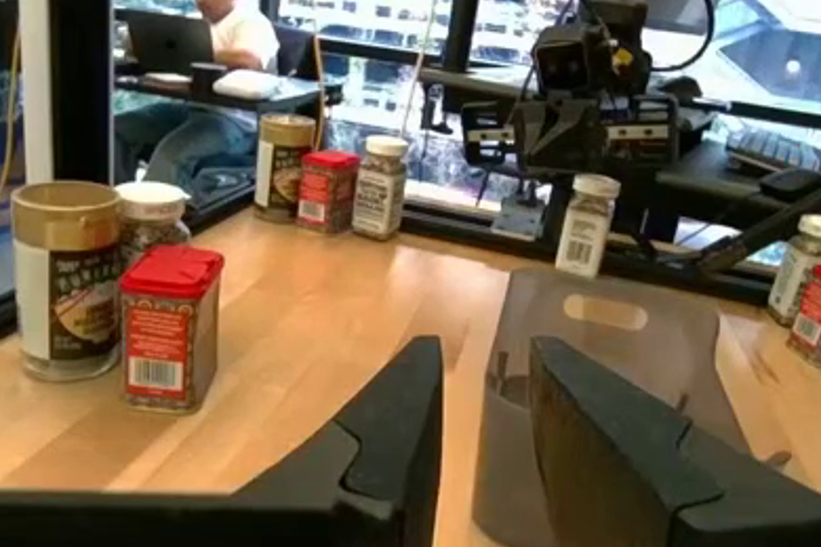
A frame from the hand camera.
- Looking from the camera, where would a wedge on the tan-brown-lidded jar seen at (66, 211) stop it from drifting sideways into the white-lidded jar seen at (590, 211), left or right?
- Right.
- If the wrist camera rolled 180 degrees about its lens axis, on which side of the tan-brown-lidded jar seen at (66, 211) would the white-lidded jar seen at (590, 211) appear, right or left?
- Left.
- Flicking between left and right images of a stereo camera here, which would appear to jump less: the white-lidded jar seen at (590, 211) or the tan-brown-lidded jar seen at (66, 211)?
- The white-lidded jar.
- To get the red spice box seen at (169, 285) more centred, should the arm rotate the camera a bit left?
- Yes.
